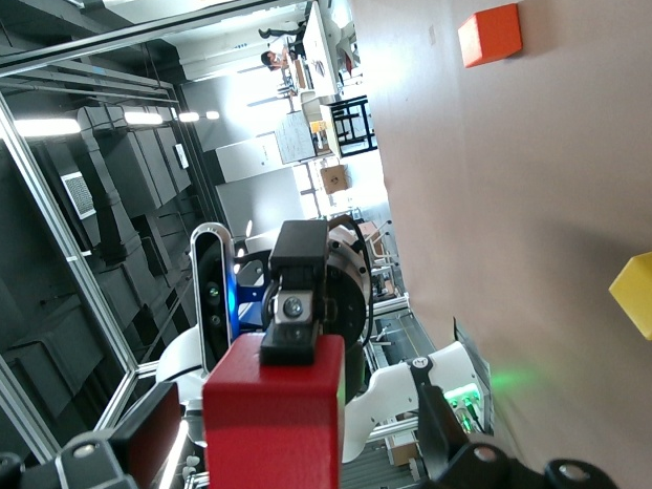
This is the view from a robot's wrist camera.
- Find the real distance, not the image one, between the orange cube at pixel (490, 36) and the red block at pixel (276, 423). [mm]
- 459 millimeters
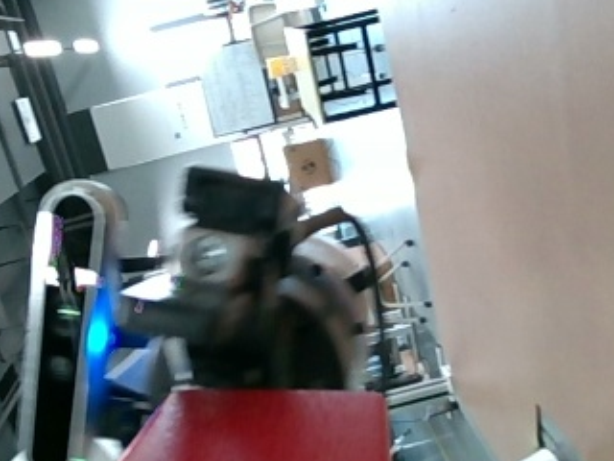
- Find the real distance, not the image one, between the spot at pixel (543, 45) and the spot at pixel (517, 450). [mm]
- 645 millimeters
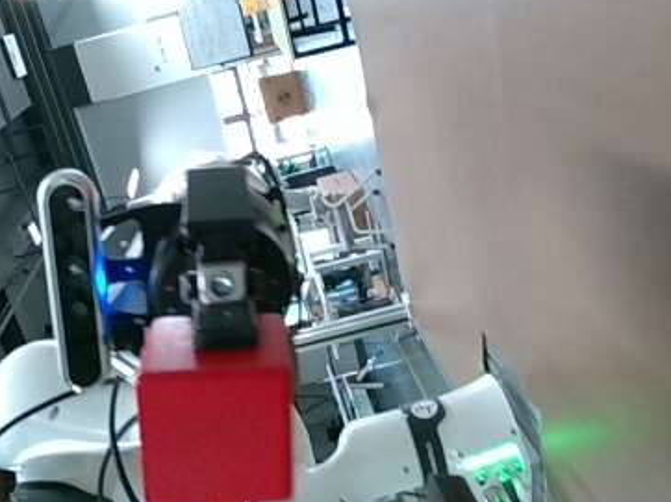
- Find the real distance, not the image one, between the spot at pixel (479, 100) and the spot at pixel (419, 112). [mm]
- 269 millimeters
